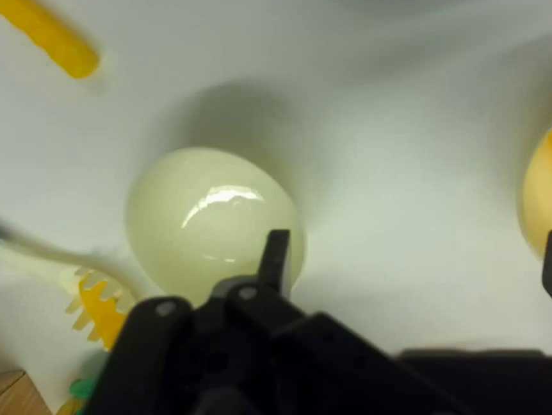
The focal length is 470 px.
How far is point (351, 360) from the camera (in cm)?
8.6
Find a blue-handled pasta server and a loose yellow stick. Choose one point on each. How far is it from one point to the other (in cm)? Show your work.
Blue-handled pasta server: at (34, 263), depth ≈ 26.3 cm
Loose yellow stick: at (41, 29), depth ≈ 20.7 cm
Difference across the image ≈ 11.9 cm
Depth difference = 26.3 - 20.7 = 5.6 cm
Total distance = √(difference across the image² + depth difference²) = √(11.9² + 5.6²) = 13.2 cm
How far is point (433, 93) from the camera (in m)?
0.199
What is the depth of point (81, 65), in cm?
21.0
